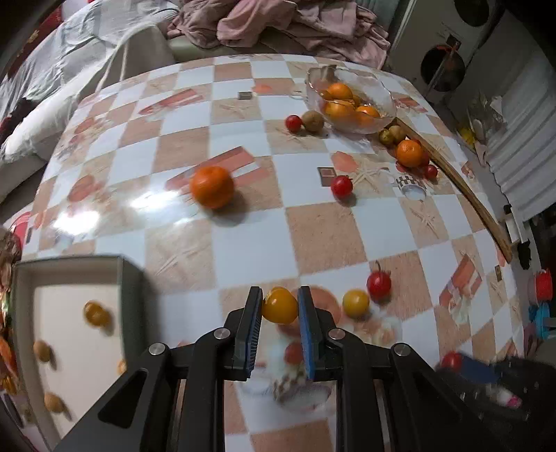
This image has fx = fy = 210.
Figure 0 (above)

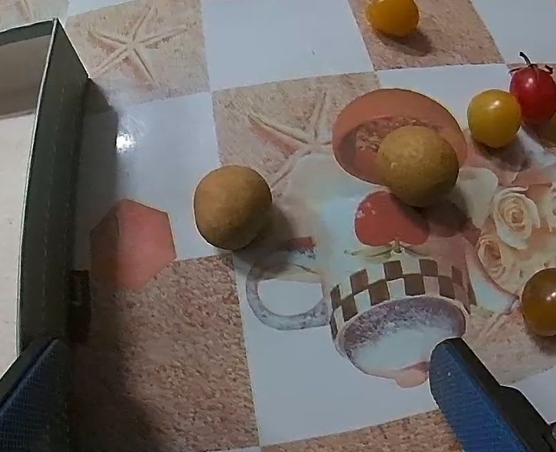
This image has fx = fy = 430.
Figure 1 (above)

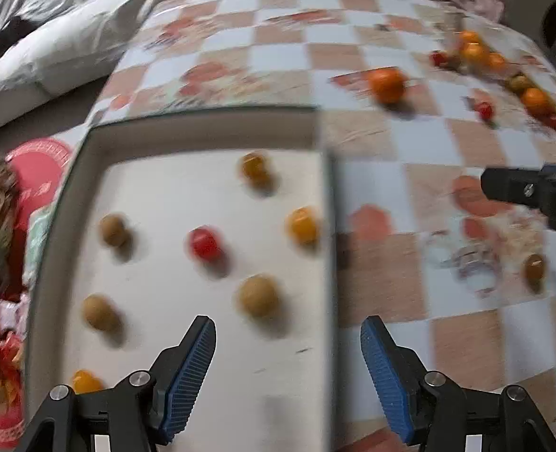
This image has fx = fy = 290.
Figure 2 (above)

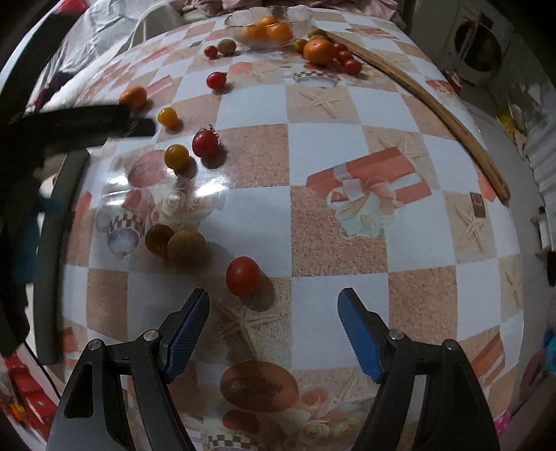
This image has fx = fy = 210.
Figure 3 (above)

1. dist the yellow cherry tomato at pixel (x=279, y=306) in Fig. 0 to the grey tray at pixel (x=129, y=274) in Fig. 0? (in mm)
They're about 120mm apart.
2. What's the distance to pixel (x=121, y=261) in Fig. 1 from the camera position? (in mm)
Looks like 140mm.
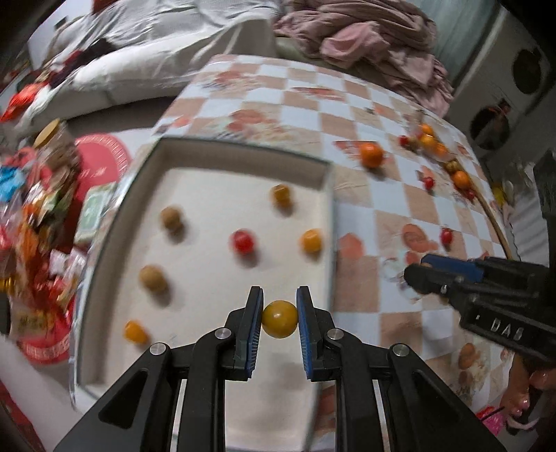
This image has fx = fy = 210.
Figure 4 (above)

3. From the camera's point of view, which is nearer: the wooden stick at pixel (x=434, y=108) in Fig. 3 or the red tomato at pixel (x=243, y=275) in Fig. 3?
It looks like the red tomato is nearer.
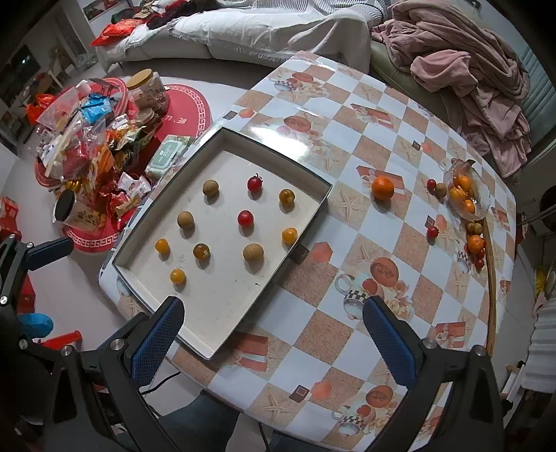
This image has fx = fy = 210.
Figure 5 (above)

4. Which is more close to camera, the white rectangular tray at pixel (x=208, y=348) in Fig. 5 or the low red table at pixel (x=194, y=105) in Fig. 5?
The white rectangular tray, I think.
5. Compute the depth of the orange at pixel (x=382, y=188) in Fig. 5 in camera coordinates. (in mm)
Around 294mm.
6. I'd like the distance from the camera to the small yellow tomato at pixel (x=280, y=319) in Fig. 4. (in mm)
About 109mm.
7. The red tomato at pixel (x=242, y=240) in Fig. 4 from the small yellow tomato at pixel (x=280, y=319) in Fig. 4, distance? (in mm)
Estimated: 93mm.
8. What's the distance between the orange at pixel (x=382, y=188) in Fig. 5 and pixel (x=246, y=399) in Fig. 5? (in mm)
Close to 377mm.
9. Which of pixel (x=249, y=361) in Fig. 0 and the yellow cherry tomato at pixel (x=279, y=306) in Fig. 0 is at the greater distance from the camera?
It would be the yellow cherry tomato at pixel (x=279, y=306) in Fig. 0.
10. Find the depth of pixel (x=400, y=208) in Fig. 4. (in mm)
About 264mm.
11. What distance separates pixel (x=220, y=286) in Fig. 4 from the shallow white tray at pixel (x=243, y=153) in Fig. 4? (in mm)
Looks like 149mm.
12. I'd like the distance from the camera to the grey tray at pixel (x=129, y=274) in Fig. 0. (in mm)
Estimated at 135mm.
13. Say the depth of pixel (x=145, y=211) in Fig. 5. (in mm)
I'd say 284mm.
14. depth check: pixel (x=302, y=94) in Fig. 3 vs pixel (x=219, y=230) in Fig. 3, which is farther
The more distant is pixel (x=302, y=94) in Fig. 3.
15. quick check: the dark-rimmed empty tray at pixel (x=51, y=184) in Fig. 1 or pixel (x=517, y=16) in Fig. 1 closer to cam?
Should be the dark-rimmed empty tray at pixel (x=51, y=184) in Fig. 1.
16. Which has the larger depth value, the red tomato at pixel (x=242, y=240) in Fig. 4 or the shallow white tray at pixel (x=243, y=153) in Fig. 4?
That would be the shallow white tray.
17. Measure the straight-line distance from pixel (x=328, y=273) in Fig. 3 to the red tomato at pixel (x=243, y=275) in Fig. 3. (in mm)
It's about 55mm.
